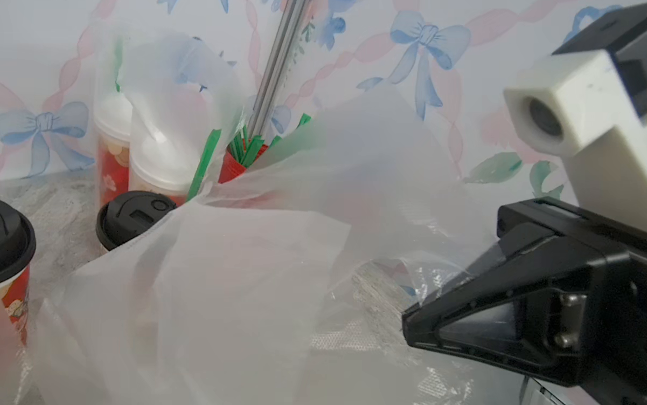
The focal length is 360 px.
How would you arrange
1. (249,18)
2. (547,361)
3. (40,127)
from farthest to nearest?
(249,18), (40,127), (547,361)

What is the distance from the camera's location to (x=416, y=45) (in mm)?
746

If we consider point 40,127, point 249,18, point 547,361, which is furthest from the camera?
point 249,18

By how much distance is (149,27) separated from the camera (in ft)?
1.962

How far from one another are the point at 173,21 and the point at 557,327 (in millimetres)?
673

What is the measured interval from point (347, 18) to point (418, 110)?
0.232m

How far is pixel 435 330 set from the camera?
0.608 ft

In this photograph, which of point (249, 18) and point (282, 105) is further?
point (282, 105)

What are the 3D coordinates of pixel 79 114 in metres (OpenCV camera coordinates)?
(-0.413, -0.141, 0.566)

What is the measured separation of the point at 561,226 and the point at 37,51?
62.6 centimetres

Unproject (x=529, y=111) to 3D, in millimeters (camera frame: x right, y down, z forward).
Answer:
(90, -36, 193)

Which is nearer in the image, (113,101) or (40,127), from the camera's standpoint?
(113,101)

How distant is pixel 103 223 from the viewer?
30.5 cm

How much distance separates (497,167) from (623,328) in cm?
56.3

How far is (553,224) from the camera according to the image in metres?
0.206

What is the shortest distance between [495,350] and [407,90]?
0.639 metres

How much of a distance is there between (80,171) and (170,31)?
27.9cm

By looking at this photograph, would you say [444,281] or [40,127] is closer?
[444,281]

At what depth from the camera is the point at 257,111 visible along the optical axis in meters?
0.936

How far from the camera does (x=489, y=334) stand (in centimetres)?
19.6

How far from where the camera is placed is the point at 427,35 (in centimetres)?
73.5

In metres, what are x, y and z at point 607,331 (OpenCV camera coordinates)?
(0.123, 0.055, 0.183)

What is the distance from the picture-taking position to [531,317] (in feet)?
0.635
